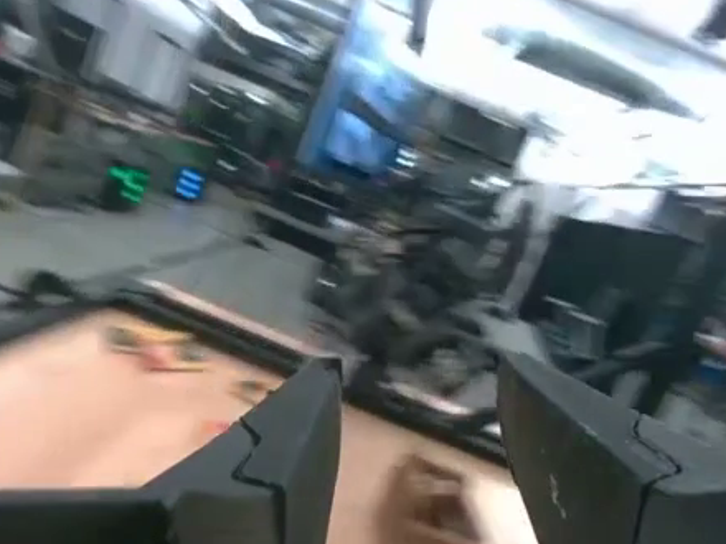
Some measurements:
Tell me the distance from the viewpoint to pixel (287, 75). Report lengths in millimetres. Around 5184 mm.
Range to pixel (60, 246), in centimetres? Close to 339.5 cm.
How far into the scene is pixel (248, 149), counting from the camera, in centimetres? About 539.2 cm from the camera.
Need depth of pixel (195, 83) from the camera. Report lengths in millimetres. Maybe 5249 mm.
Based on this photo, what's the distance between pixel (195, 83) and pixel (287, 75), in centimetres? That's roughly 92.2 cm.
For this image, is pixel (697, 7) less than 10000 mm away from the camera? yes
